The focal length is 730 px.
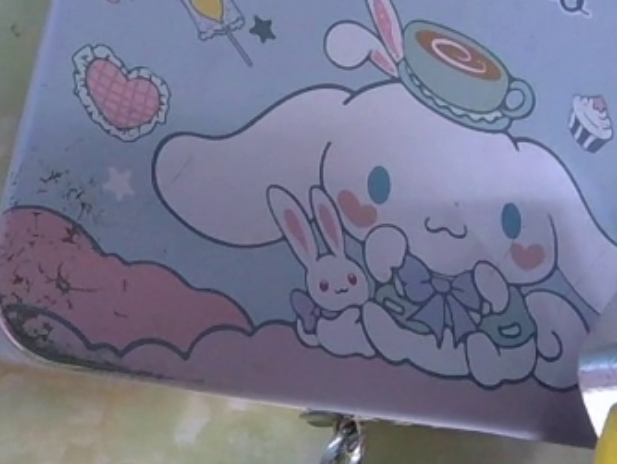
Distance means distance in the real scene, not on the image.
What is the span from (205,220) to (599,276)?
9.7cm

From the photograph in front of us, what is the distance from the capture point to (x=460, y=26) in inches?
6.85

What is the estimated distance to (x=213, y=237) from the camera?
5.28 inches

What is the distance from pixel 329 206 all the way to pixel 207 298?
0.033 meters

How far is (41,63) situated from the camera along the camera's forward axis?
0.125 m

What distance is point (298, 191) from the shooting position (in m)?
0.145

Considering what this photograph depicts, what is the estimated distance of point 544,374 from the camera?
164mm

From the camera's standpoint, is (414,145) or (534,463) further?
(534,463)

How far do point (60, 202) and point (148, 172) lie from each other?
0.017 meters

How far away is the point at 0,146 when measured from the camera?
18.9 centimetres

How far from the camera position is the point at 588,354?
0.129 meters

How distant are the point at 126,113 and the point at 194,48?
20 millimetres

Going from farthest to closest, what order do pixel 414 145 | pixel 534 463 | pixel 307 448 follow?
pixel 534 463, pixel 307 448, pixel 414 145

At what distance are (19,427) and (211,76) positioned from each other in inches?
4.07

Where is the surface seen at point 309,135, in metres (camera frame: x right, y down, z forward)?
(0.000, -0.020, 0.149)

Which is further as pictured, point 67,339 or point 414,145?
point 414,145

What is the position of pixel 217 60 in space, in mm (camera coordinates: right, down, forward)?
(-18, -34, 142)

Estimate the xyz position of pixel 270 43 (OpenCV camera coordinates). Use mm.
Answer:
(-8, -39, 148)

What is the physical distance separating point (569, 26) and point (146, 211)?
0.410ft

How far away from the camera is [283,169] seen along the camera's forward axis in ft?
0.473

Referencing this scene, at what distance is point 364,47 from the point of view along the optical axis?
0.159 m

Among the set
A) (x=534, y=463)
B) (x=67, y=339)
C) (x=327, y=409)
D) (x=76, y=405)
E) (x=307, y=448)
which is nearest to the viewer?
(x=67, y=339)

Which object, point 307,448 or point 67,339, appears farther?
point 307,448
